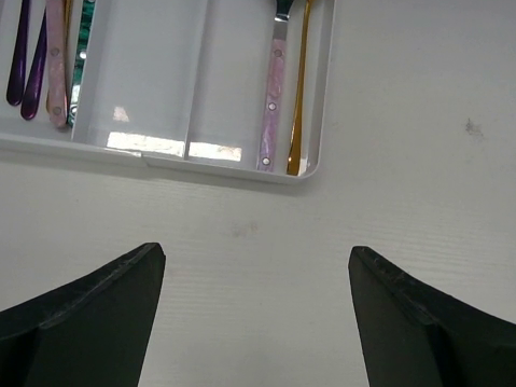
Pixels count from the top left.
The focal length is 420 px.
**Question:** Answer left or right: which side of the hand is the gold spoon near (303, 60) on in the photo?
**Answer:** right

**Question:** From the camera's view, compared with the gold spoon near (303, 60), is the white tray near (148, 147) right or left?
**Answer:** left

**Question:** For moving the gold spoon near (303, 60) to the white tray near (148, 147), state the direction in the image: up or down.
**Answer:** down

**Question:** Would the gripper fingertips undershoot the pink-handled silver spoon near (276, 82) given a forward move of 17 centimeters?
**Answer:** Yes

**Question:** left or right: which way does the pink-handled silver spoon near (276, 82) go to reach the white tray near (148, 147)?
**Answer:** left

